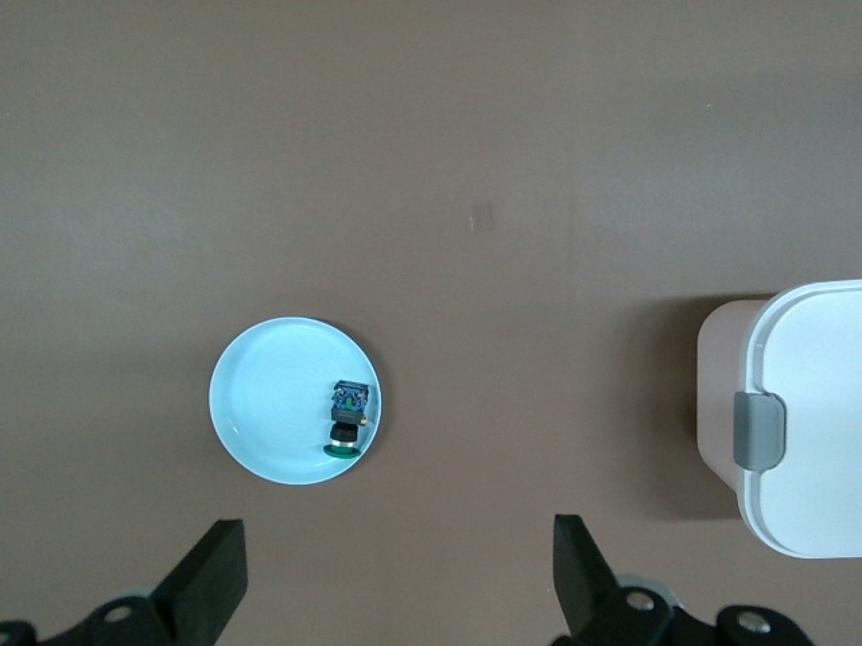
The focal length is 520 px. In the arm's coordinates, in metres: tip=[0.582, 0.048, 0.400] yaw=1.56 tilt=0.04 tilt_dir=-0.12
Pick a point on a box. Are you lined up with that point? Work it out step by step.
Box: at (807, 416)
Spot straight below the gripper: (427, 339)
Error right in the picture ≈ 0.316 m
Error up in the picture ≈ -0.051 m
Picture right, in the arm's axes = (cos(yaw), sin(yaw)) = (cos(1.56), sin(1.56)) = (0.011, 1.000)
Picture up, in the arm's axes = (-sin(yaw), cos(yaw)) = (-1.000, 0.011)
Move = error right · picture right + error up · picture up = 0.316 · (0.011, 1.000) + (-0.051) · (-1.000, 0.011) = (0.054, 0.315) m
Target = tip + move = (0.582, 0.048) + (0.054, 0.315) = (0.636, 0.363) m
Length of the move = √(0.054² + 0.315²) = 0.320 m
Lined up (within 0.02 m)? 0.320 ≥ 0.02, so no
